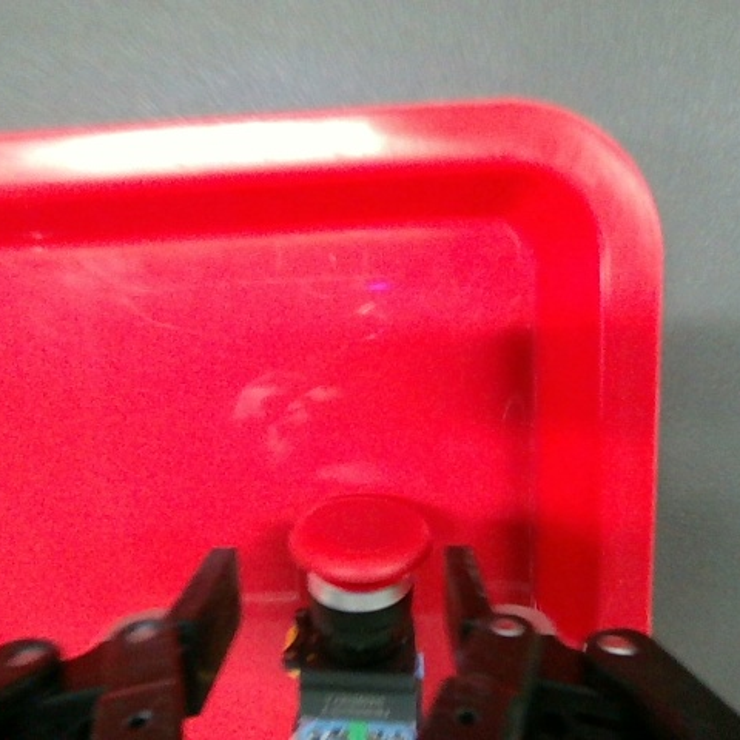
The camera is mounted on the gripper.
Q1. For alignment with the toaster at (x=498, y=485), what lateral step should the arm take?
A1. I don't see any toaster in this image.

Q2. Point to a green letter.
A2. This image doesn't seem to have a green letter in it.

